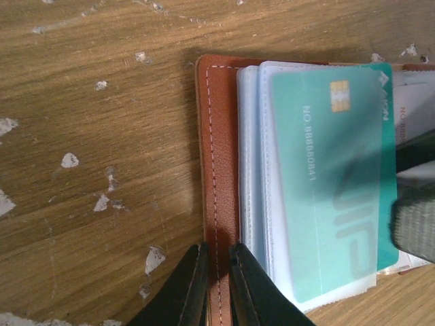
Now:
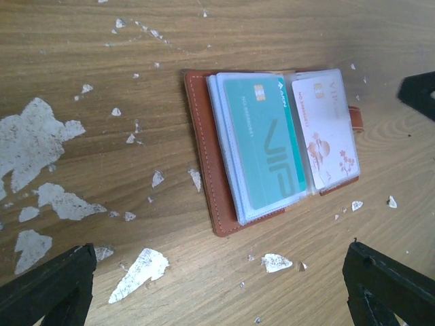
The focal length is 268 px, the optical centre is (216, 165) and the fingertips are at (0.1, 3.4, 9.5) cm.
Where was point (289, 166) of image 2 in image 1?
[373, 226]
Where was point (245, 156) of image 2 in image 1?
[294, 214]
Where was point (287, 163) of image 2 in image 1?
[370, 221]
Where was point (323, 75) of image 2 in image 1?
out of view
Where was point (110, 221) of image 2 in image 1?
out of view
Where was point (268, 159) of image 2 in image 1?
[338, 218]
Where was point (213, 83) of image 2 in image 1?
[250, 80]
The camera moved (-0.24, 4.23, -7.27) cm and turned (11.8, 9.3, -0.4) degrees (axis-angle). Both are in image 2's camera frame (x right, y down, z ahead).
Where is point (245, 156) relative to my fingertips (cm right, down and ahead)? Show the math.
Match in image 1: (294, 214)
Lens distortion: small
Corrected for the turn = (294, 214) rotated by (-11.8, -9.3, 0.4) degrees = (251, 272)
Parallax in y = 272 − 156 = 116 px
Pixels from centre = 272 − 165 = 107 px
Depth = (focal length × move down − pixels from centre × move ahead) / parallax = (268 × 4.23 − 107 × (-7.27)) / 116 = (1133.64 − (-777.89)) / 116 = 1911.53 / 116 = 16.5 cm
Right of the camera = (x − centre x) × depth / focal length = (245 − 216) × 16.5 / 268 = 1.8 cm
Down from the camera = (y − centre y) × depth / focal length = (156 − 165) × 16.5 / 268 = -0.6 cm
From the fingertips = (right, down, depth) − fingertips = (1.8, -0.6, 16.5) − (0.1, 3.4, 9.5) = (1.7, -4.0, 7.0) cm
Between the fingers? no
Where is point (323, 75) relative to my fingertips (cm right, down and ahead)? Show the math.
Match in image 1: out of view, so can't triangulate
Depth ≈ 21.6 cm
Right of the camera ≈ 8.7 cm
Down from the camera ≈ -7.4 cm
From the fingertips = (right, down, depth) − fingertips = (8.7, -7.4, 21.6) − (0.1, 3.4, 9.5) = (8.6, -10.8, 12.1) cm
Between the fingers? no
